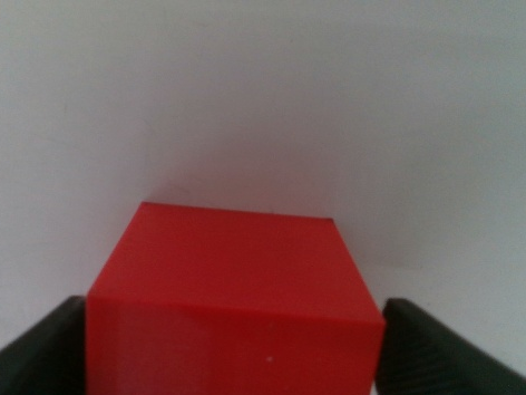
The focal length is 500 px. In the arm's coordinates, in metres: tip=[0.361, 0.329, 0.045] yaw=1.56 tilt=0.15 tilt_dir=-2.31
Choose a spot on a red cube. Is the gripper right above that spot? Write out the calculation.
Red cube: pixel (234, 301)
Going straight down, the gripper lands at: (234, 334)
Offset right in the image ≈ 0.002 m
Offset up in the image ≈ 0.020 m
Image right, in the arm's axes = (cos(yaw), sin(yaw)) = (cos(1.56), sin(1.56)) = (0.011, 1.000)
Image up, in the arm's axes = (-sin(yaw), cos(yaw)) = (-1.000, 0.011)
Move = offset right × image right + offset up × image up = 0.002 × (0.011, 1.000) + 0.020 × (-1.000, 0.011) = (-0.020, 0.002) m
New position = tip + move = (0.361, 0.329) + (-0.020, 0.002) = (0.341, 0.331) m
Length of the move = √((-0.020)² + 0.002²) = 0.02010 m
Lined up (within 0.02 m)? 0.02010 ≥ 0.02, so no
